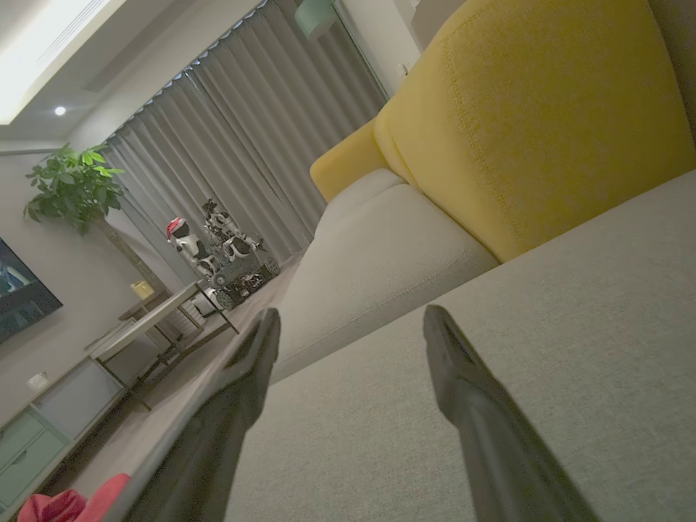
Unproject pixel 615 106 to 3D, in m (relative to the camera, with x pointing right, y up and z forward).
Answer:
(0.363, 0.210, 0.492)

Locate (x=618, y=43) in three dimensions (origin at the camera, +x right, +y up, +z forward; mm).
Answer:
(352, 283, 472)

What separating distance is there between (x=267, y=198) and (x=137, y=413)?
7.908 ft

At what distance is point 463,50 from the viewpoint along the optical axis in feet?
1.657

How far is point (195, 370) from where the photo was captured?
7.503 feet

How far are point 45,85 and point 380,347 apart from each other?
3895 mm

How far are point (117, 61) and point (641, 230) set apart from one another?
166.28 inches

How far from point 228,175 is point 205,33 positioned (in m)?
1.274

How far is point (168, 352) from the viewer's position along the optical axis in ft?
9.946

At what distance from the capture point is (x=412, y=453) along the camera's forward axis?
0.262 meters

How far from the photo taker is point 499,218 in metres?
0.587

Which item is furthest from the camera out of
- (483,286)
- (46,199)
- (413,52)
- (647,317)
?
(46,199)

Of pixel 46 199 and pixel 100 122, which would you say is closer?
pixel 46 199

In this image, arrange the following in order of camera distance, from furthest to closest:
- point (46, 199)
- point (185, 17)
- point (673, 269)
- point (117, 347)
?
point (185, 17), point (46, 199), point (117, 347), point (673, 269)

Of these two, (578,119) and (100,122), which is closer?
(578,119)

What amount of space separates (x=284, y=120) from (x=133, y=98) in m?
1.511

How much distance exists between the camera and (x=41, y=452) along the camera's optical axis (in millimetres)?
1772

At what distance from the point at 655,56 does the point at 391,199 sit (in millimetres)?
900

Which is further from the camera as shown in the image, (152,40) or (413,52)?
(152,40)

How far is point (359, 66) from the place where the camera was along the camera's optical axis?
3.501 metres

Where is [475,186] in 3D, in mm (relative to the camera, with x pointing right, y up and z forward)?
(206, 120, 590)

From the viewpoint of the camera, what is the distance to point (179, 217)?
12.263ft

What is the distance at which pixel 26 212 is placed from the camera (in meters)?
2.889
